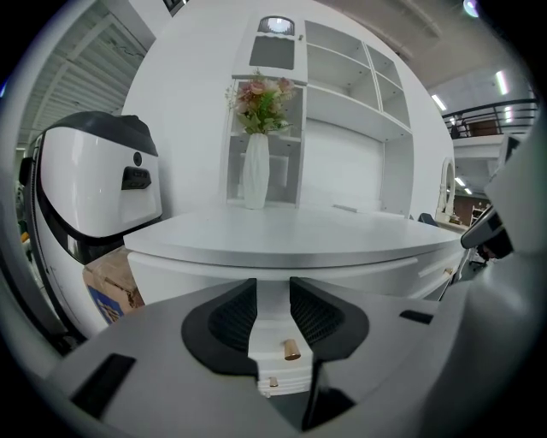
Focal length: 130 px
Input: Can you see whether the point at (360, 262) or the point at (313, 334) is farther from the camera?
Output: point at (360, 262)
Input: I'd like the distance from the camera to the point at (221, 241). (Unit: cm) A rough figure will do.
Output: 12
Input: the point at (327, 230) vs the point at (237, 210), which is further away
Output: point at (237, 210)
